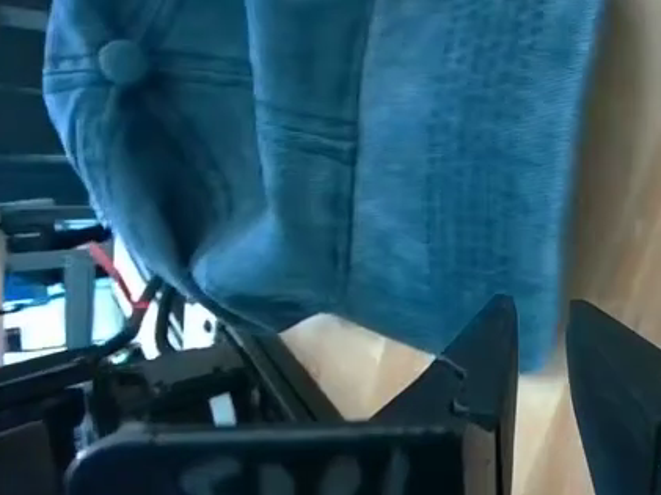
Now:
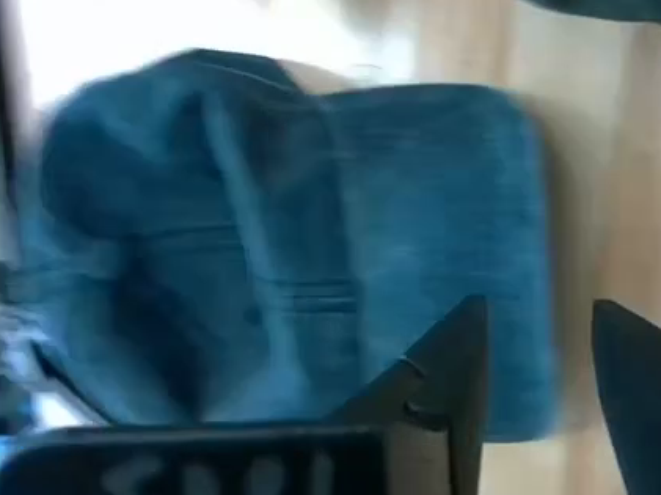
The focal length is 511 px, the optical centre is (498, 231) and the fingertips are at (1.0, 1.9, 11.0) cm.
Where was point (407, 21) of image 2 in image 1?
out of view
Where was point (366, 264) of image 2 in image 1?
[372, 104]
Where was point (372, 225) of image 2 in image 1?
[390, 60]
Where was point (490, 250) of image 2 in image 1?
[516, 99]
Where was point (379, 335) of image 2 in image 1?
[371, 196]
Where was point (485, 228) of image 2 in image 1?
[516, 69]
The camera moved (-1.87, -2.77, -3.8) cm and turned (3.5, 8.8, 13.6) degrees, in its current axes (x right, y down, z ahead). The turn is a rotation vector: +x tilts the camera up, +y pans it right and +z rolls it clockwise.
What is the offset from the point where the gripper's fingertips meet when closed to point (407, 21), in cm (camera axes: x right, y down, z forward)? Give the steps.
In image 1: out of view, so can't triangulate
Depth ~ 20.8 cm
Right of the camera = (x - centre x) * depth / focal length = (407 - 498) * 20.8 / 511 = -3.7 cm
Down from the camera = (y - centre y) * depth / focal length = (21 - 231) * 20.8 / 511 = -8.5 cm
Offset = (right, down, depth) - fingertips = (-3.7, -8.5, 20.8) - (1.0, 1.9, 11.0) = (-4.7, -10.4, 9.8) cm
Between the fingers? no
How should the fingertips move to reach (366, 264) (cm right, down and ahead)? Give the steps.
In image 1: (372, 104)
Lens distortion: small
Corrected for the turn = (372, 104) rotated by (-3.5, -8.8, -13.6) degrees = (263, 174)
Parallax in x = 263 - 366 = -103 px
Pixels from centre = 263 - 498 = -235 px
Depth = (focal length * move right - pixels from centre * move ahead) / parallax = (511 * (-1.87) - (-235) * (-3.8)) / (-103) = (-955.57 - 893) / (-103) = -1848.57 / (-103) = 17.9 cm
Right of the camera = (x - centre x) * depth / focal length = (366 - 498) * 17.9 / 511 = -4.6 cm
Down from the camera = (y - centre y) * depth / focal length = (264 - 231) * 17.9 / 511 = 1.2 cm
Offset = (right, down, depth) - fingertips = (-4.6, 1.2, 17.9) - (1.0, 1.9, 11.0) = (-5.6, -0.7, 6.9) cm
Between the fingers? no
